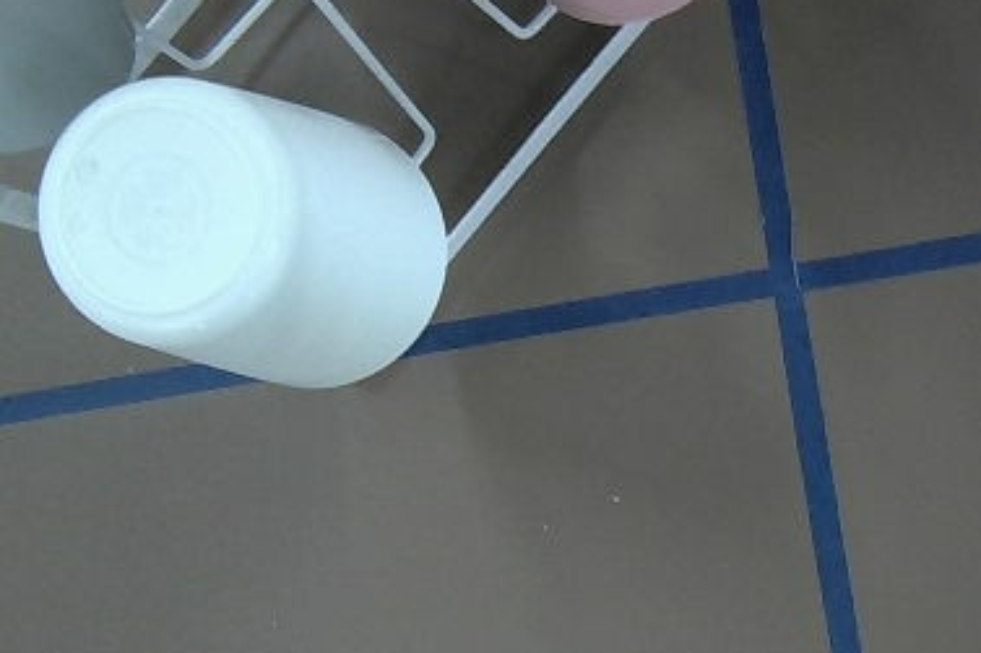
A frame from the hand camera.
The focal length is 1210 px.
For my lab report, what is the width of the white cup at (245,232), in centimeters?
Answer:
around 6.0 centimeters
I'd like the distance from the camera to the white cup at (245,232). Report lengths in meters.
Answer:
around 0.250 meters
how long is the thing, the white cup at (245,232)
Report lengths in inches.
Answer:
around 3.8 inches
